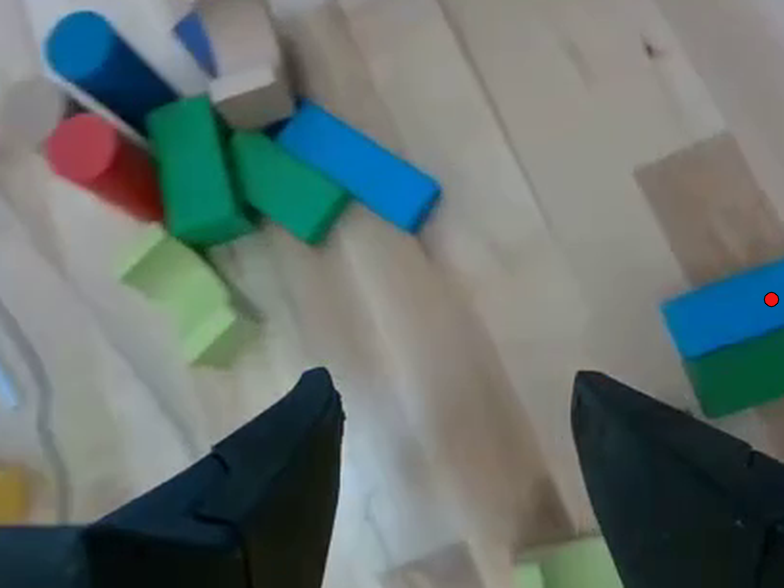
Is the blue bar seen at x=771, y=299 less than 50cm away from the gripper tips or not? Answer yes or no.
Yes.
